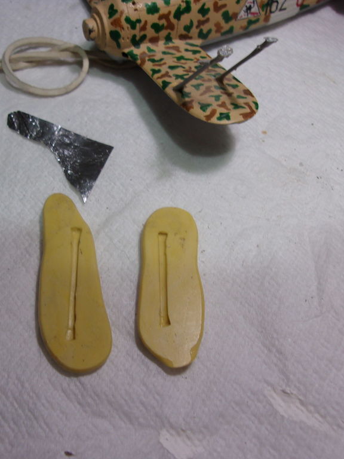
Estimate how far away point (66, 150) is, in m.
0.175
